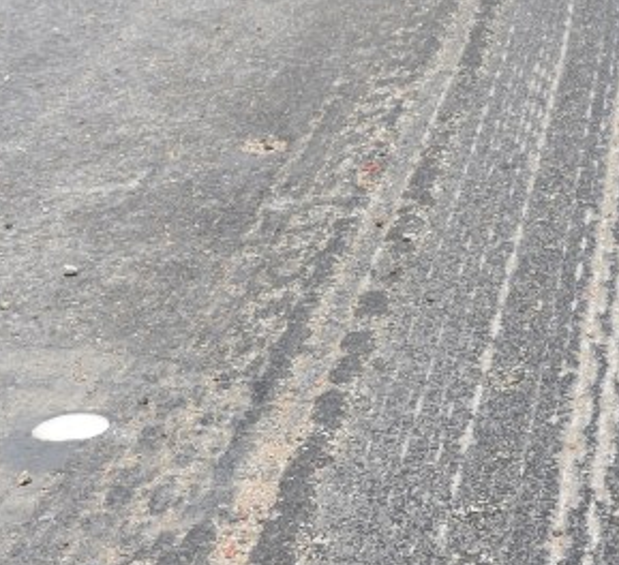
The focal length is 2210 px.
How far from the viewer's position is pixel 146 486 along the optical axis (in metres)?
3.47

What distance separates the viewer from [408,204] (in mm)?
4818

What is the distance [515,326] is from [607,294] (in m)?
0.24

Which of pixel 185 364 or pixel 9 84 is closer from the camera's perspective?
pixel 185 364

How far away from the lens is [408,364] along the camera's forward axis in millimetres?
3933

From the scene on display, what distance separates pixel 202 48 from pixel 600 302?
2.41 metres

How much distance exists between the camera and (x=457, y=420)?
3.69m

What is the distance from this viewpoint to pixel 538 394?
12.4 feet

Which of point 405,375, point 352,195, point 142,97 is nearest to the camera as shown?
point 405,375

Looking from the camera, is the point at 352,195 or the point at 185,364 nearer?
the point at 185,364

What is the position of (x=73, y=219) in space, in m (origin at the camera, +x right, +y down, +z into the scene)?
(-0.52, -0.14, 4.86)

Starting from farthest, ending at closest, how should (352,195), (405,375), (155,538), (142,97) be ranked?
(142,97)
(352,195)
(405,375)
(155,538)

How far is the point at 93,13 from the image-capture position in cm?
682

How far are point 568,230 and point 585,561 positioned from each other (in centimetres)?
153

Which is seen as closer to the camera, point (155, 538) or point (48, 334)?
point (155, 538)

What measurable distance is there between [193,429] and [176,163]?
5.37ft

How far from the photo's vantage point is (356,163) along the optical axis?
5.13 meters

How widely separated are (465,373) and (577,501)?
22.5 inches

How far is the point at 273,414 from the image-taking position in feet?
12.3

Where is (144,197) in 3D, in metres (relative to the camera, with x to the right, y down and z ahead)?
(-0.37, -0.19, 5.00)

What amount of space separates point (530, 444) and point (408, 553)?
0.45 m

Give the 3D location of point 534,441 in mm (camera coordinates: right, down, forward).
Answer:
(363, 258, 3589)

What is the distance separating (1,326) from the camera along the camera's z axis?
4.24 meters
